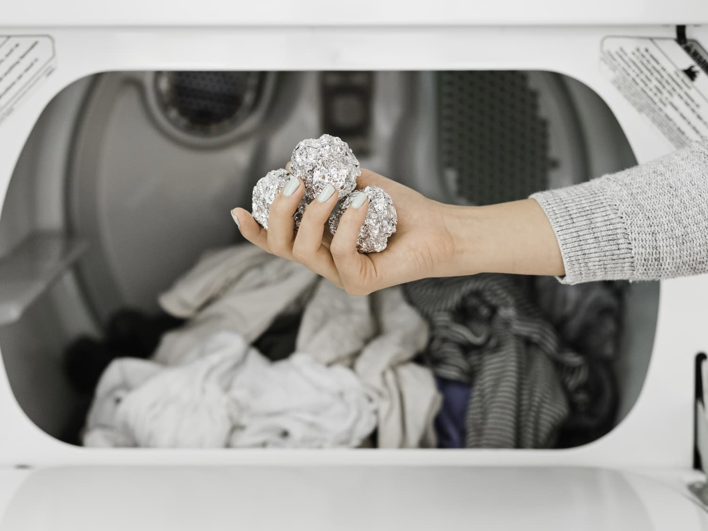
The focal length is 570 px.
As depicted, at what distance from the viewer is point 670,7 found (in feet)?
1.95

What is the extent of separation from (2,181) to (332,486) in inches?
20.3

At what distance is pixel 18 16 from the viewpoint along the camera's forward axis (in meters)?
0.60

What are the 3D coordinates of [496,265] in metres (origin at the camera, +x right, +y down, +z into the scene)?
(0.15, 0.00, 0.59)

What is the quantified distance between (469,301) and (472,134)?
1.10 ft

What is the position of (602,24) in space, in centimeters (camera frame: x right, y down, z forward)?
(26, -26, 61)

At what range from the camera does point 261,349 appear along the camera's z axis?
1008 mm

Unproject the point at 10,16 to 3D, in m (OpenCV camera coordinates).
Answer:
(-0.36, -0.26, 0.60)

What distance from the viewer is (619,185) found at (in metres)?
0.56

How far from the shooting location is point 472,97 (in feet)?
3.63

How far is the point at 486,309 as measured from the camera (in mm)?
1046

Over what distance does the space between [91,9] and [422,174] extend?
2.40 feet

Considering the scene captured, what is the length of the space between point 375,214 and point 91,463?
471mm

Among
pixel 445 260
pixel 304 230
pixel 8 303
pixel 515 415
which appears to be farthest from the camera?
pixel 515 415

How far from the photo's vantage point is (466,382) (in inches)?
38.1

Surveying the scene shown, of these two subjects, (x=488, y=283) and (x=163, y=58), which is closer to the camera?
(x=163, y=58)

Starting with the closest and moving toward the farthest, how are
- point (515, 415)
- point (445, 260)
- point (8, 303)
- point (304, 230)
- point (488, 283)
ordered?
point (304, 230), point (445, 260), point (8, 303), point (515, 415), point (488, 283)

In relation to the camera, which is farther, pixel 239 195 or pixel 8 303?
pixel 239 195

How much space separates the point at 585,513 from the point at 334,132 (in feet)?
2.84

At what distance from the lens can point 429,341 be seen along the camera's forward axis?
41.4 inches

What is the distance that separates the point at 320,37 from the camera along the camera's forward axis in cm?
62

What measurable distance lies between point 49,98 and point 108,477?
1.43 ft

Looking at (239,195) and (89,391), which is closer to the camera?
(89,391)
